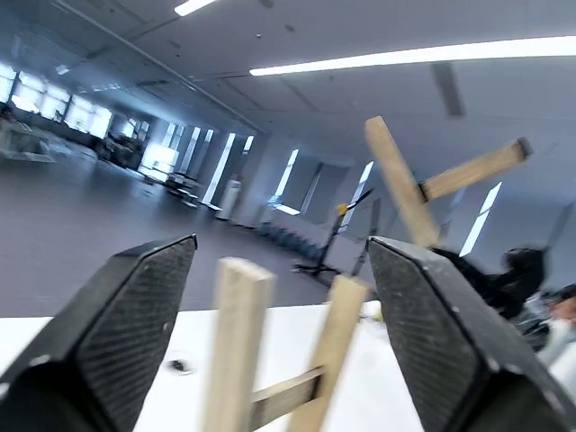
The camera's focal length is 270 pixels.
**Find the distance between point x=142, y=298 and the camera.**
0.068m.

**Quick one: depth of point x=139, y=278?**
0.066m.

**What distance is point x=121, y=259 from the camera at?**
0.070m.

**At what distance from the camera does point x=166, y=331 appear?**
0.080m.

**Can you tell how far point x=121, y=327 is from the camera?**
0.061m.

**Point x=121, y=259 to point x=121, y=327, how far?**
0.018m.

